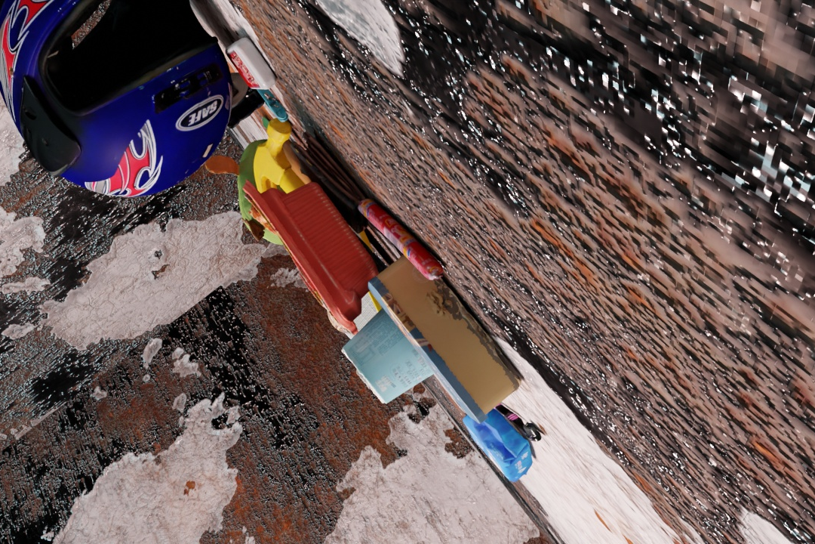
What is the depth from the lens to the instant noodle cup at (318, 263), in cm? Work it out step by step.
Opposite edges: (250, 183), (351, 332)
Real size across the view ~ 19.8 cm
Apparent size = sqrt((351 - 250)**2 + (332 - 183)**2) = 180 px
Focal length ~ 690 px
Depth = focal length * real size / apparent size = 690 * 19.8 / 180 = 75.9 cm
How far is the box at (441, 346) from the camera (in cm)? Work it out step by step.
Opposite edges: (390, 264), (500, 403)
Real size across the view ~ 17.1 cm
Apparent size = sqrt((500 - 390)**2 + (403 - 264)**2) = 177 px
Depth = focal length * real size / apparent size = 690 * 17.1 / 177 = 66.7 cm
